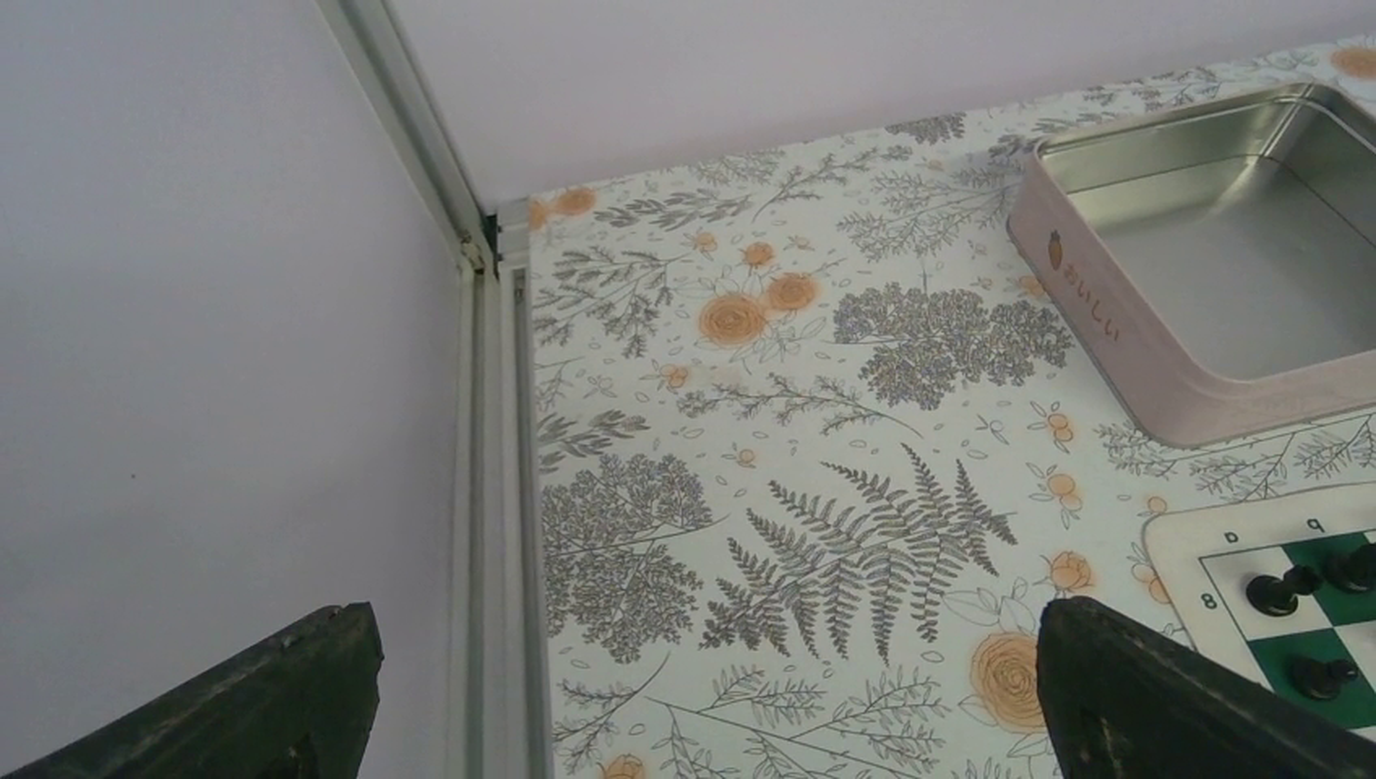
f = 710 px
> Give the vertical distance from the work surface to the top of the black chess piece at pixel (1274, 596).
0.03 metres.
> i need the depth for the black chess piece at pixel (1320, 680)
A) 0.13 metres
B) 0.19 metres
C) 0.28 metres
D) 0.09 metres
C)
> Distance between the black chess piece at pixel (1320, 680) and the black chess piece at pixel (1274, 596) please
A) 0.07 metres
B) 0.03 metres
B)
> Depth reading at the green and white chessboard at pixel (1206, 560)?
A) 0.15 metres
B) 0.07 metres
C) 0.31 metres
C)
